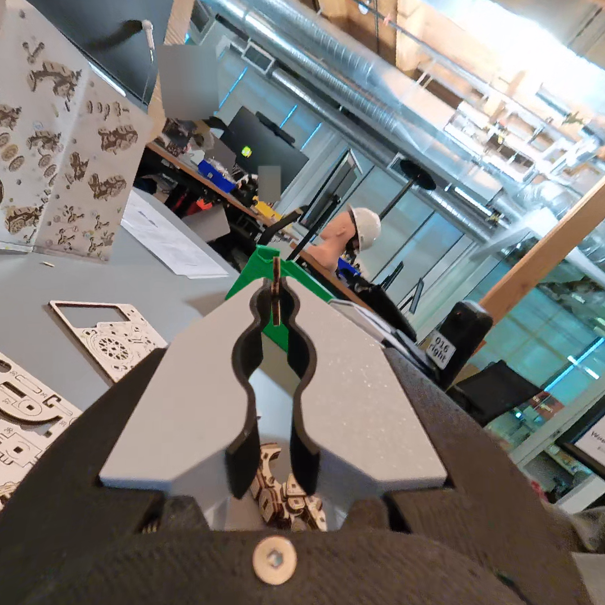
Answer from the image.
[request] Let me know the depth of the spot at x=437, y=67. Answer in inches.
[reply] Roughly 178.0 in.
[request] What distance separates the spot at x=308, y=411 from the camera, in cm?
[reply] Estimated at 7.7 cm.
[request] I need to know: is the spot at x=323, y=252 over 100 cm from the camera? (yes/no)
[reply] Yes
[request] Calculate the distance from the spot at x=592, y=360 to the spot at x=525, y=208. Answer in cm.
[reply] Close to 248.4 cm.
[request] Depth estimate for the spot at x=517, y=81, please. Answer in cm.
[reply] It's about 361.4 cm away.
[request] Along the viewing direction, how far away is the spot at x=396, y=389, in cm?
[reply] Around 8.4 cm.
